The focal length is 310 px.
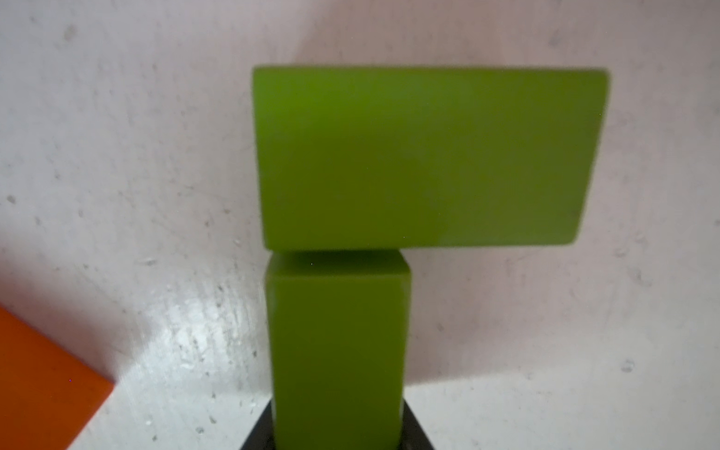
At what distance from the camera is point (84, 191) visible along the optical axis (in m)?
0.076

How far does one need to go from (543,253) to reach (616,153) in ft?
0.103

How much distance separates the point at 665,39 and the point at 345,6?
0.266 ft

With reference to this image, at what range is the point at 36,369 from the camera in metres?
0.078

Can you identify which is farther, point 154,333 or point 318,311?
point 154,333

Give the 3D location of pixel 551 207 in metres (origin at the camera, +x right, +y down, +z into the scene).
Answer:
(0.035, -0.003, 0.061)

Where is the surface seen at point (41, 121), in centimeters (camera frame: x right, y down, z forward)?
(-7.7, -2.3, 7.1)

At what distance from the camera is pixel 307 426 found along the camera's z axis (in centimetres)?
7.0

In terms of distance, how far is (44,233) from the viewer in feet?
0.255

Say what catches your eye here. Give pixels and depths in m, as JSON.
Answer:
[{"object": "dark green block", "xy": [335, 342], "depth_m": 0.065}]

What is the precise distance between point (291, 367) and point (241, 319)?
35 mm

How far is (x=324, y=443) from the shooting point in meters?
0.071

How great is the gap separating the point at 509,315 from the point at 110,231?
12.0 centimetres

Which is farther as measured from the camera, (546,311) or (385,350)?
(546,311)

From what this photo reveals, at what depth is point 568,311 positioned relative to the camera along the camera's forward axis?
0.105m

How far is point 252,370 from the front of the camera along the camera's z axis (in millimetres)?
98

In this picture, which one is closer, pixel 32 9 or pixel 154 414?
pixel 32 9

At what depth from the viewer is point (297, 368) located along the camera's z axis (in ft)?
0.216
